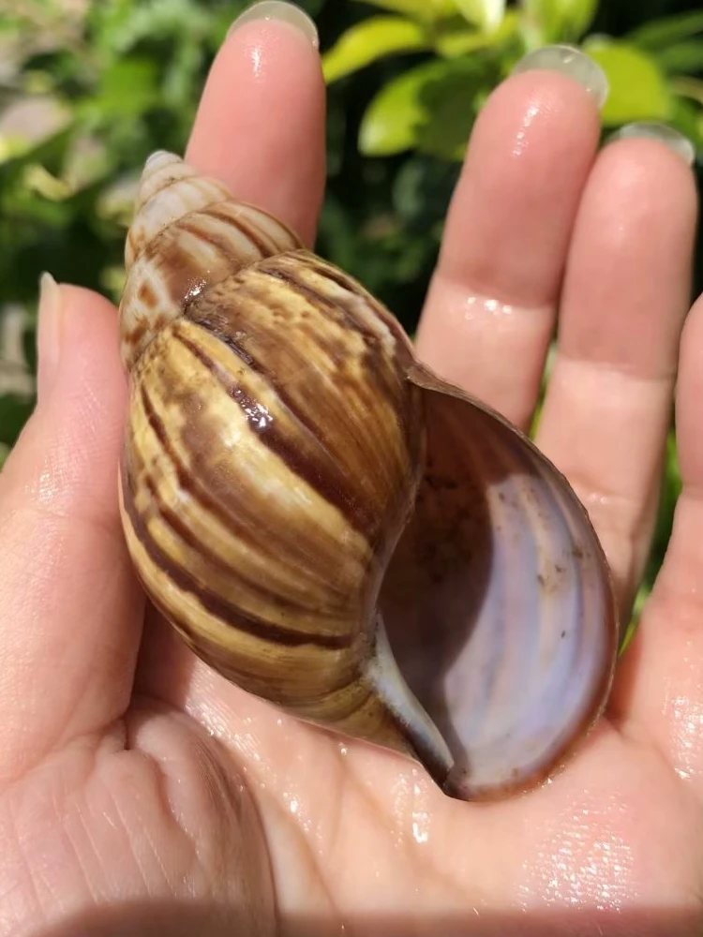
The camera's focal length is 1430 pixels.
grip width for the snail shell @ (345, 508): 4.6 centimetres
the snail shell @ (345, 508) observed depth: 16.4 centimetres
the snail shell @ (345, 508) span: 8.3 centimetres
